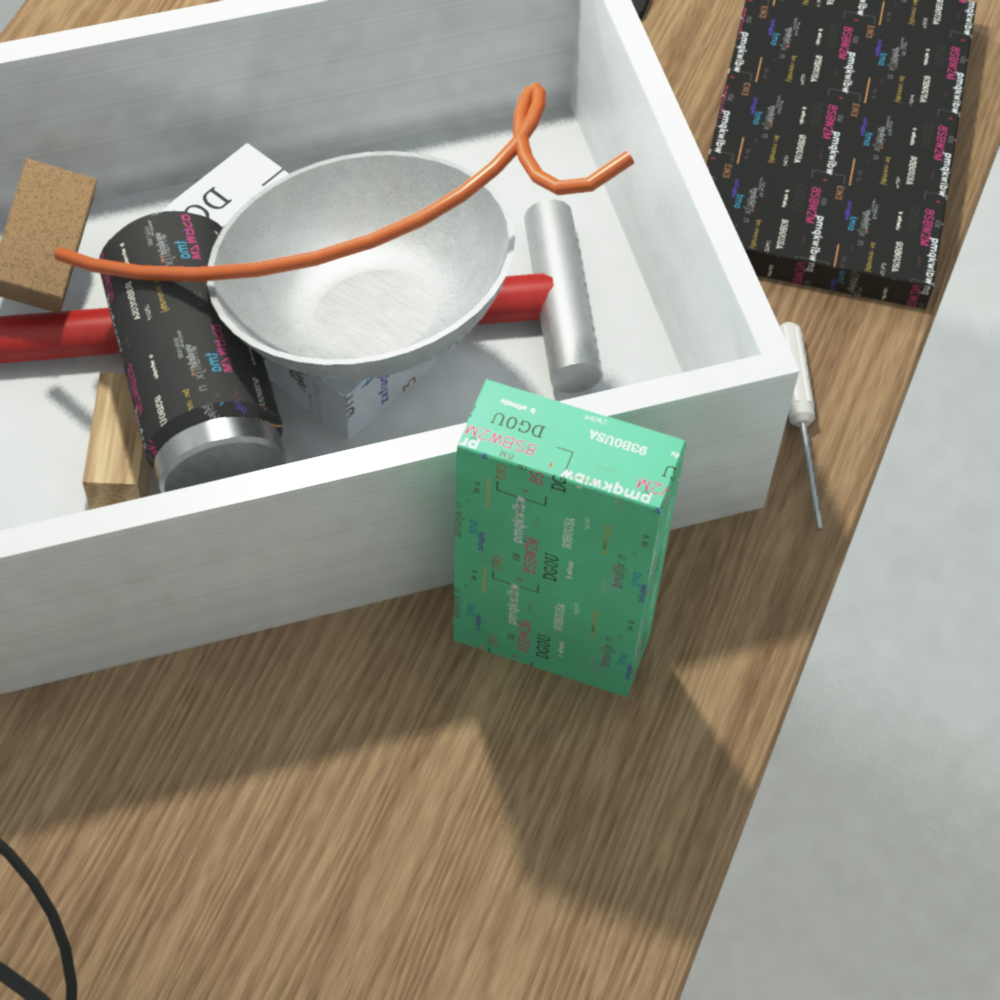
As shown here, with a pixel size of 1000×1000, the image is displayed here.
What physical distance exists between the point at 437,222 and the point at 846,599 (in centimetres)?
86.8

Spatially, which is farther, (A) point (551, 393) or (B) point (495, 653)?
(A) point (551, 393)

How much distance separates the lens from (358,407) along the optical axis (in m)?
1.041

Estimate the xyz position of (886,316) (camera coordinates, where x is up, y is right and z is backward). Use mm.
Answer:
(100, 210, -1112)

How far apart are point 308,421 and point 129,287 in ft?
0.408

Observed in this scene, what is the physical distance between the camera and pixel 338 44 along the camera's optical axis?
1.089m

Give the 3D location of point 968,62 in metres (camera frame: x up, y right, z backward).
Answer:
(0.260, 0.278, -1.213)

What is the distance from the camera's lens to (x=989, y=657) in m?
1.765

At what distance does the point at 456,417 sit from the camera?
1.066 meters

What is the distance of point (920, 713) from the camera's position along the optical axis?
5.691 feet

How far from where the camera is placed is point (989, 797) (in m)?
1.696

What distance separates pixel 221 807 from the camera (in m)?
0.951

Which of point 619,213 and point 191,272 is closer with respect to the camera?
point 191,272

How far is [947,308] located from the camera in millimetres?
1964

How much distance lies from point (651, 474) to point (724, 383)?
10.8 centimetres

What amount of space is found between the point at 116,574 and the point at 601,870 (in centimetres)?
25.9

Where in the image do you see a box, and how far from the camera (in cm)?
[560, 535], 88.3 cm

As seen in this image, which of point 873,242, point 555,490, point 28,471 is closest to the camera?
point 555,490
